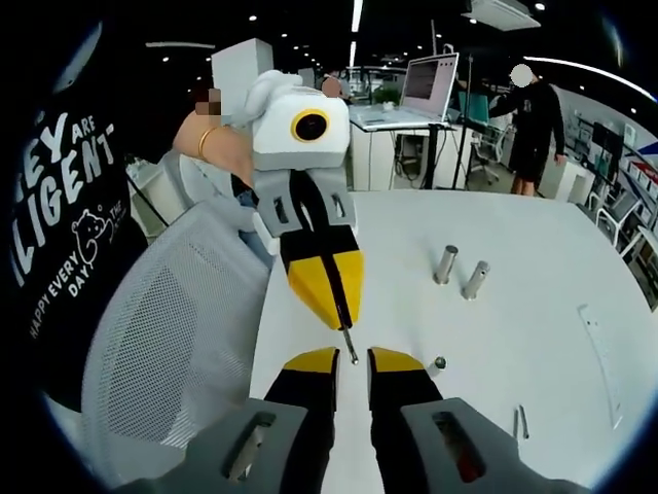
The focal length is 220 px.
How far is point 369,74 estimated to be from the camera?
3.548 m

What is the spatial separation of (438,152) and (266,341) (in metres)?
2.113

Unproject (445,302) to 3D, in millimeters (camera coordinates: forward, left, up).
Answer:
(285, -150, -72)

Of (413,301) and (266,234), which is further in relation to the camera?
(413,301)

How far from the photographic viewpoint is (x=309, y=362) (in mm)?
91

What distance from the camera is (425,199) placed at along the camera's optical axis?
50.7 cm

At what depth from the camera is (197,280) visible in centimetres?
24.2

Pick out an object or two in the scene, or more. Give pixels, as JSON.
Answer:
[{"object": "thin cotter pin", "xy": [351, 347]}]

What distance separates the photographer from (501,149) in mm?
2064

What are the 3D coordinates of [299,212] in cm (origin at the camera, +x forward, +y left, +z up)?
(15.5, 3.1, 2.9)

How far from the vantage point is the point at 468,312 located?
26.8 centimetres

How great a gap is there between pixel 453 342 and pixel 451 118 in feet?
7.383

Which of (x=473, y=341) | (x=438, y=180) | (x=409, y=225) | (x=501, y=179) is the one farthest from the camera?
(x=501, y=179)

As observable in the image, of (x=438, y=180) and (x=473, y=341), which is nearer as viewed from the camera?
(x=473, y=341)

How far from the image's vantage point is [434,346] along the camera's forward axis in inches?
9.38

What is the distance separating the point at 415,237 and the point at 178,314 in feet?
1.340

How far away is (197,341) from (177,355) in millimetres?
39

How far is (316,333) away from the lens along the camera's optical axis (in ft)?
0.868
